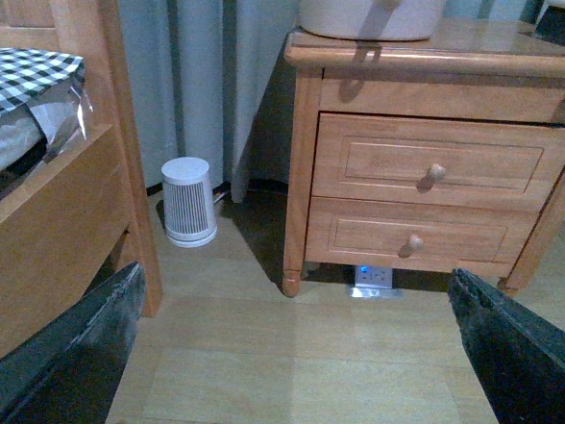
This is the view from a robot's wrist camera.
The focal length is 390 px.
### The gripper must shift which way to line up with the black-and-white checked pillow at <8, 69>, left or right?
Left

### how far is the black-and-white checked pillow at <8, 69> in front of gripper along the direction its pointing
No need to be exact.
About 0.33 m

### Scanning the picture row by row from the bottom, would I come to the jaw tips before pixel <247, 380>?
No

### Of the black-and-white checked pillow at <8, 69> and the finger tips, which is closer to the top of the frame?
The black-and-white checked pillow at <8, 69>

